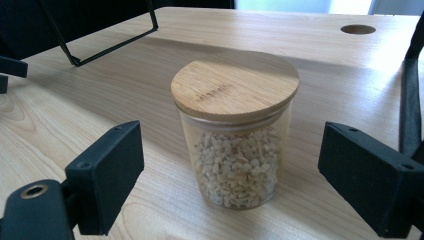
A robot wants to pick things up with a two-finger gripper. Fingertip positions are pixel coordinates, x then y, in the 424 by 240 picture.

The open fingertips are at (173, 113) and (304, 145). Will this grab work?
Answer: Yes

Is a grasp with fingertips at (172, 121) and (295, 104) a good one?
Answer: Yes

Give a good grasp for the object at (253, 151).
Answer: [[166, 122], [309, 113]]

